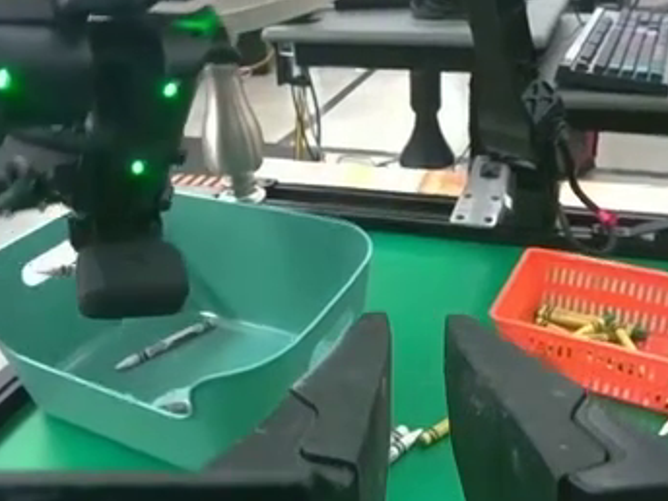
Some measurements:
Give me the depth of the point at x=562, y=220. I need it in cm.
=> 64.5 cm
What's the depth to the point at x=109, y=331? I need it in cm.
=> 57.5 cm
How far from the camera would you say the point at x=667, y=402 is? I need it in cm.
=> 43.7 cm
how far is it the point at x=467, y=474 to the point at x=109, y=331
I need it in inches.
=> 21.0 in
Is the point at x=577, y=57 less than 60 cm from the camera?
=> no
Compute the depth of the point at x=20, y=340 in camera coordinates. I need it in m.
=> 0.500 m
